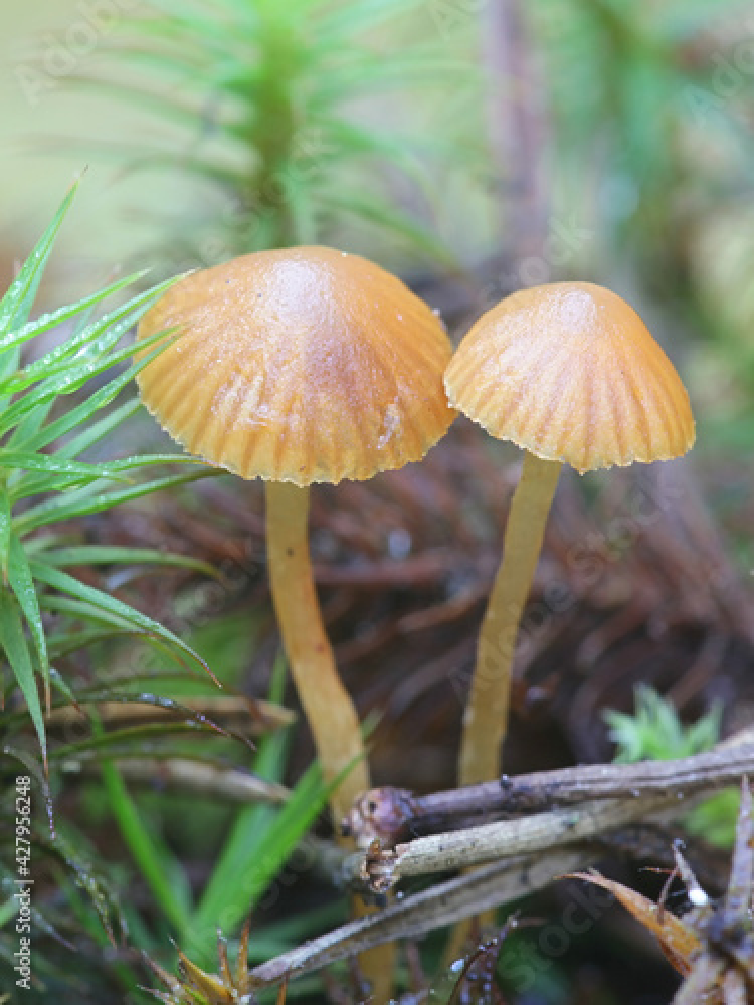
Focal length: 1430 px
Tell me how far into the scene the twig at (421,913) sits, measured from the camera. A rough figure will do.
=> Maybe 7 cm.
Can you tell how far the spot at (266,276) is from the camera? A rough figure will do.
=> Around 7 cm.
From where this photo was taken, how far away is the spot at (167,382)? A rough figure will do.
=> Looks like 7 cm.
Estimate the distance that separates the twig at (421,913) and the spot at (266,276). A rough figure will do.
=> Straight line: 3 cm.
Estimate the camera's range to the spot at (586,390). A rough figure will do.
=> 6 cm.
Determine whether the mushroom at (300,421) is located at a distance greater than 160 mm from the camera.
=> No.
